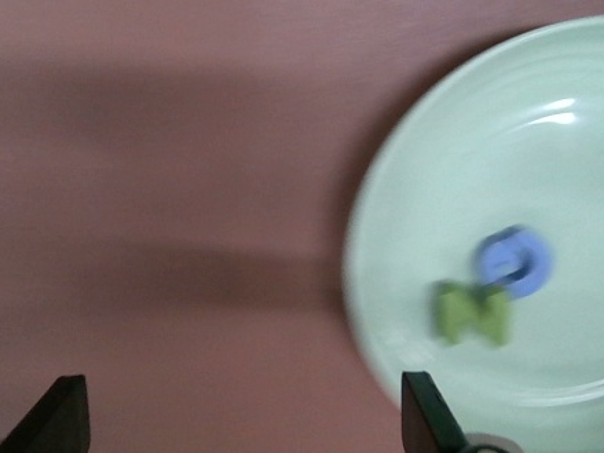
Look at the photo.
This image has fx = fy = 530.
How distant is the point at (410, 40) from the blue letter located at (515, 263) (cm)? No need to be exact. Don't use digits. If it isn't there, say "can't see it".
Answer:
Eleven centimetres.
